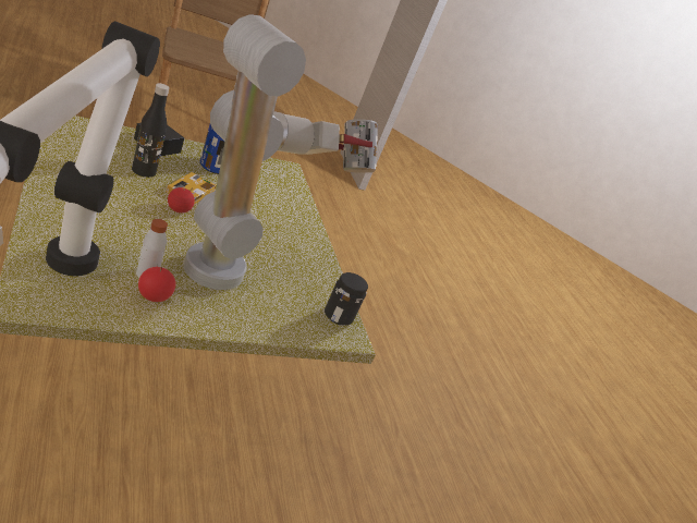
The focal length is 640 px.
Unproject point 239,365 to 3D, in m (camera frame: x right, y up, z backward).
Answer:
(-0.353, -0.335, -2.070)

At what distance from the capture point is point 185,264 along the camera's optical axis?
1.347 m

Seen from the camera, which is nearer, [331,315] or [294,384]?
[331,315]

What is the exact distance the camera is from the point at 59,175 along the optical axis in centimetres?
112.5

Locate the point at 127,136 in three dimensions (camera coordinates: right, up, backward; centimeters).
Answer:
(-59.5, 33.7, -173.5)

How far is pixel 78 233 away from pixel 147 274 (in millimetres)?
143

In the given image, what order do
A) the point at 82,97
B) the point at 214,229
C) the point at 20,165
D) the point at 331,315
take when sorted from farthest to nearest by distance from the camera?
the point at 331,315 > the point at 214,229 > the point at 82,97 > the point at 20,165

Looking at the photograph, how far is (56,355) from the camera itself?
72.33 inches

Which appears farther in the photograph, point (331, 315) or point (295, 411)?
point (295, 411)

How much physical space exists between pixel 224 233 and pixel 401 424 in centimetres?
112.6

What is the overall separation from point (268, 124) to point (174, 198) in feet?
1.375

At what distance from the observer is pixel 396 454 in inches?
78.93

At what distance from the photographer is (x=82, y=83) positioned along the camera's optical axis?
99.1cm

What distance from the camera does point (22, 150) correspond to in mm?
849

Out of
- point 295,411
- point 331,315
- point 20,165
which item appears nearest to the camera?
point 20,165

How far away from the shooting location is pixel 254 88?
111.3cm

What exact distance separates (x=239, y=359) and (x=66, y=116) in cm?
125.8

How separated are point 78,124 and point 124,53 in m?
0.687

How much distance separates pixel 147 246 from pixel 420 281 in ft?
5.982

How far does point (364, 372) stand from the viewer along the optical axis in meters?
2.268

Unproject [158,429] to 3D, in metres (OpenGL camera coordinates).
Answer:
(-0.520, -0.461, -1.760)

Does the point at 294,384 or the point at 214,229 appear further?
the point at 294,384

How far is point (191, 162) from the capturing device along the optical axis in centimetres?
174.5
